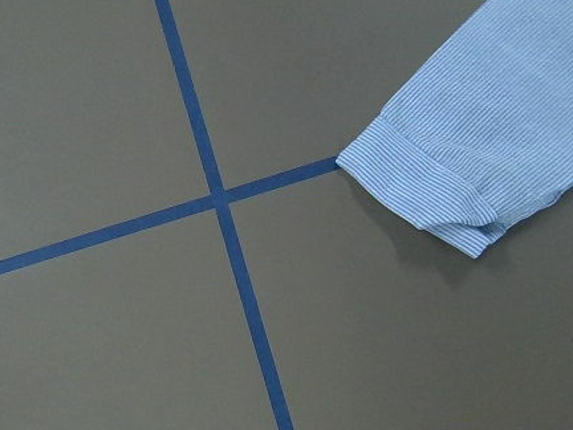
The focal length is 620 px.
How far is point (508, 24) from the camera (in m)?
0.418
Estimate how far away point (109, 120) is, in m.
0.445
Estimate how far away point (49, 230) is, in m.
0.443
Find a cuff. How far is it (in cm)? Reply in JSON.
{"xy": [441, 202], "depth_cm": 40.1}
